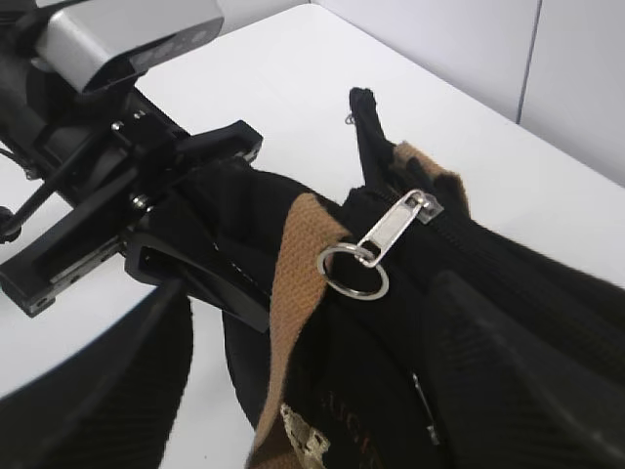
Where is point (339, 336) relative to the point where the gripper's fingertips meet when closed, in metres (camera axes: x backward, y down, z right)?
(-0.055, 0.019, 0.010)

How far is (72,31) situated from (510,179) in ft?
1.213

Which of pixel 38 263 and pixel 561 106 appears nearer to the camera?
pixel 38 263

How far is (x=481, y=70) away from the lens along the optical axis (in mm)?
505

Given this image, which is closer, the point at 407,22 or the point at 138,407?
the point at 138,407

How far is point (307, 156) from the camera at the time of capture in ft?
1.587

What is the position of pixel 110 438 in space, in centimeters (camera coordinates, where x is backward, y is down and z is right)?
(-7.5, 3.4, -3.1)

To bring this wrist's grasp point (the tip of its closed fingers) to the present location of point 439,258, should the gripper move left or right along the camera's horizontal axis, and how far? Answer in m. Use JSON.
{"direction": "right", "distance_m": 0.041}

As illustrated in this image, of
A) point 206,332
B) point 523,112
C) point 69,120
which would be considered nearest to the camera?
point 69,120

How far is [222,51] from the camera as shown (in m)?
0.651

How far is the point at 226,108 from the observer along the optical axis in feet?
1.844

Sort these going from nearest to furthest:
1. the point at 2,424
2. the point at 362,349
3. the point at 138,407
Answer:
the point at 2,424
the point at 138,407
the point at 362,349

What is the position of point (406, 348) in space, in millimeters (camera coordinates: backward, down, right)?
(-159, 44, 31)

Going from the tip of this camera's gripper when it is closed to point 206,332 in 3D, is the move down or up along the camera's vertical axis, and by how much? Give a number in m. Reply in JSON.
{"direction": "down", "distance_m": 0.063}

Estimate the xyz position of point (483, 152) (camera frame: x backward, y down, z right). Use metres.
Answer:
(-0.458, -0.061, 0.161)

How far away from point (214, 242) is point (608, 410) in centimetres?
17.4

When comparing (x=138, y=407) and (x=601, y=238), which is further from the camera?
(x=601, y=238)

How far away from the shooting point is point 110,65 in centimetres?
18.1

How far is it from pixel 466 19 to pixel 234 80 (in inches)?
10.93

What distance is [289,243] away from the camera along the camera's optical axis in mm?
181

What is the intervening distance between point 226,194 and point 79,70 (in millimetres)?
71

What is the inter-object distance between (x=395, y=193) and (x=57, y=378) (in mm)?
132

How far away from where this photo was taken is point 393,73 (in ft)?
1.831

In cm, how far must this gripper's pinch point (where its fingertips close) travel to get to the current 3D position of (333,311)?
5.8

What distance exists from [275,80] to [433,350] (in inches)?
20.37

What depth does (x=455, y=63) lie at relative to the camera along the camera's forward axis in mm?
532

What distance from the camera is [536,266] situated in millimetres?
142
